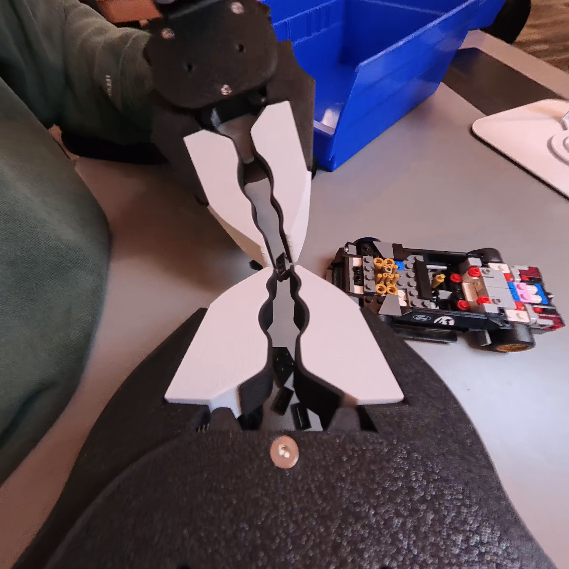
Input: Depth to the blue bin @ (385, 61), please. Use centimeters. Digits only.
Output: 21.1
Input: Range to the green sleeve @ (61, 77), in centimeters? Digits only.
Output: 24.0
Input: Along the viewing direction, how far away is the lego car @ (446, 292), in centimeters? Digits only.
Output: 18.8
Input: How far does the surface at (68, 420) lie from the point of view of this shot, in centimeters? Digits only.
Output: 16.1
Input: Check whether the distance from the camera to the surface at (347, 16) is below 20 centimetres.
Output: No.
Input: What distance separates the surface at (253, 244) from the camera, in centimeters? Digits only.
Output: 14.8
Input: How far is the surface at (557, 513) from where the picture was taken, in centimeters? Digits only.
Output: 13.2
Input: Quick one: the surface at (306, 137) or the surface at (321, 145), which is farther out from the camera?
Output: surface at (321, 145)
